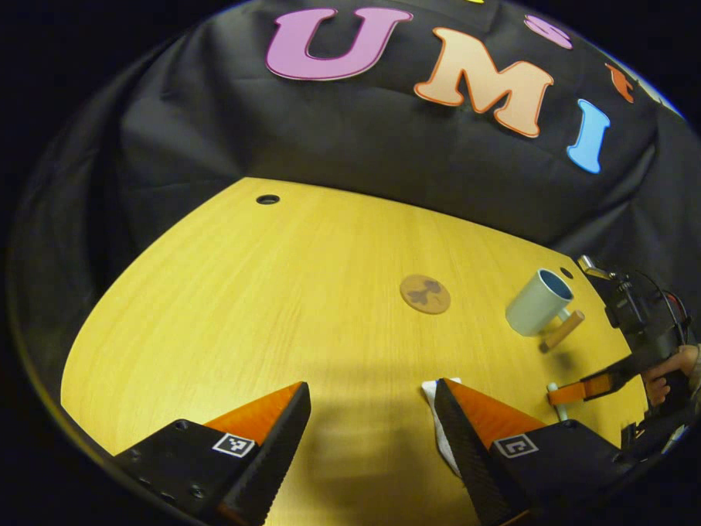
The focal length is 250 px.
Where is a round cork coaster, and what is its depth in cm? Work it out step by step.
Pixel: (425, 292)
Edges: (401, 282), (448, 306)
Apparent span = sqrt((448 - 401)^2 + (306 - 282)^2) = 53 px
Physical span ≈ 7.9 cm
Depth = focal length * physical span / apparent span = 250 * 7.9 / 53 = 37.3 cm
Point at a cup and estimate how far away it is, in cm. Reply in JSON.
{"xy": [539, 304], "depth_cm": 30.4}
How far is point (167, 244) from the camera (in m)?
0.298
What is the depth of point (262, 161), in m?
0.507
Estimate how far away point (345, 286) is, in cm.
33.0
